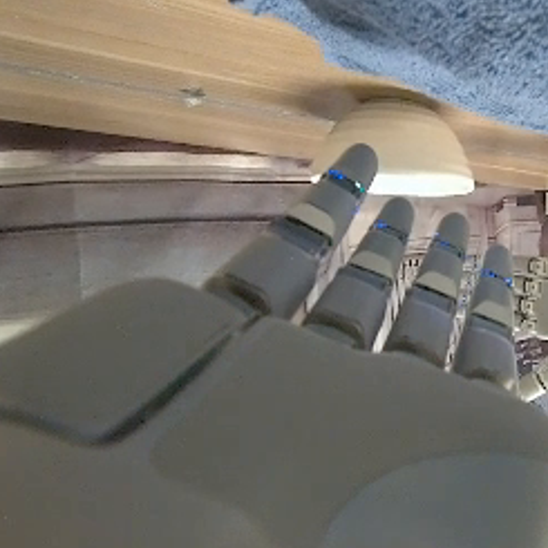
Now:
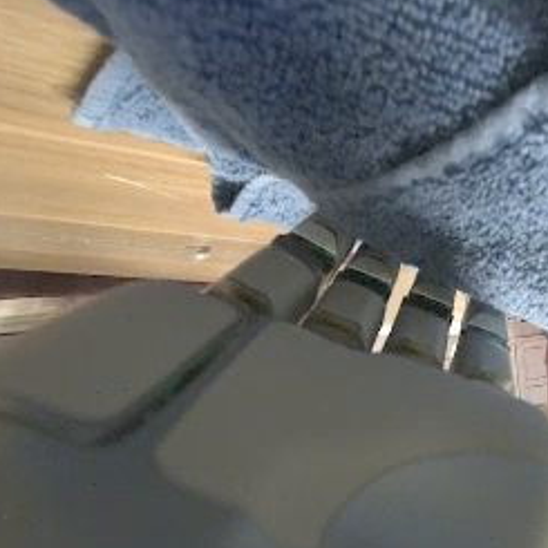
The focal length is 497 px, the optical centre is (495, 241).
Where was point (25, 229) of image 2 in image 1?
[10, 56]
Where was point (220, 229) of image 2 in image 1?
[214, 64]
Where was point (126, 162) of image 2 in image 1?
out of view
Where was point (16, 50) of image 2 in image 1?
out of view
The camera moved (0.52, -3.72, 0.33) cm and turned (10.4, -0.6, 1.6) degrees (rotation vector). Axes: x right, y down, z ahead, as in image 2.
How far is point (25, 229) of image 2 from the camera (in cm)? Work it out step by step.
In image 1: (10, 56)
Lens distortion: small, but non-square pixels can throw off triangulation
Estimated depth ≈ 36.1 cm
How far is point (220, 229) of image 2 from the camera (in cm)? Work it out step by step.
In image 1: (214, 64)
Lens distortion: small, but non-square pixels can throw off triangulation
Estimated depth ≈ 35.8 cm
